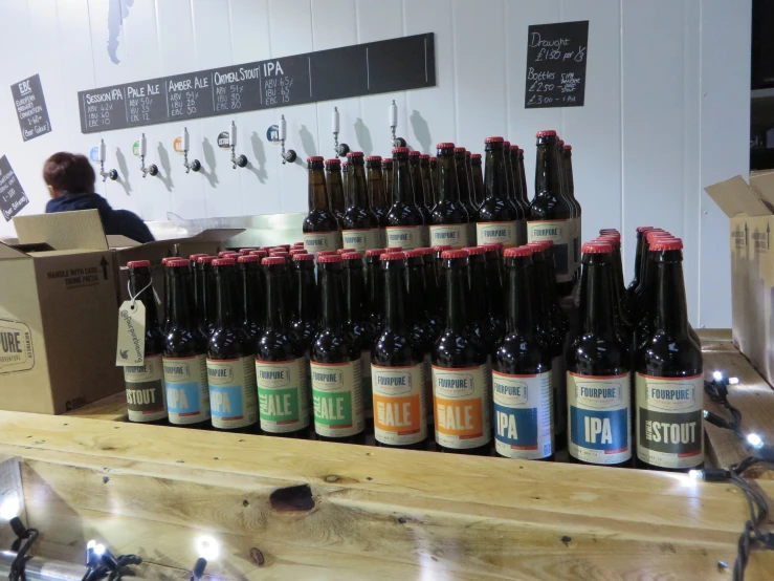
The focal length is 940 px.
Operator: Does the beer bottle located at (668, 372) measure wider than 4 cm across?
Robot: Yes
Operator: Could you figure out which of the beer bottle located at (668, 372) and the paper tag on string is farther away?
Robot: The paper tag on string
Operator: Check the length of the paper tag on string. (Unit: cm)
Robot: Roughly 8.3 cm
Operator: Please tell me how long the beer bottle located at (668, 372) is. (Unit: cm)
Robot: Roughly 24.6 cm
